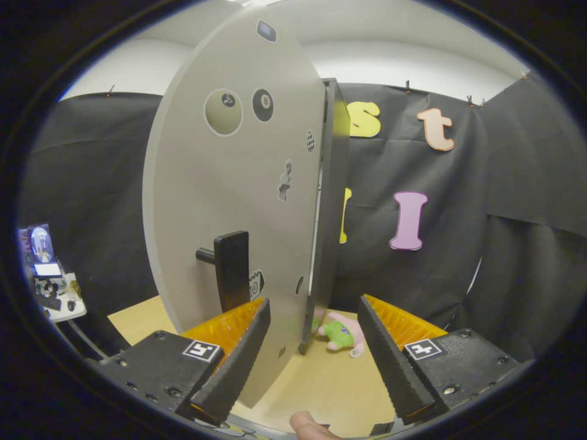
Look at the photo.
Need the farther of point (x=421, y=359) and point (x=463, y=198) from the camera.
point (x=463, y=198)
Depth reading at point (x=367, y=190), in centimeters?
74.7
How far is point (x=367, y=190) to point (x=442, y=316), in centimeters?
74.3
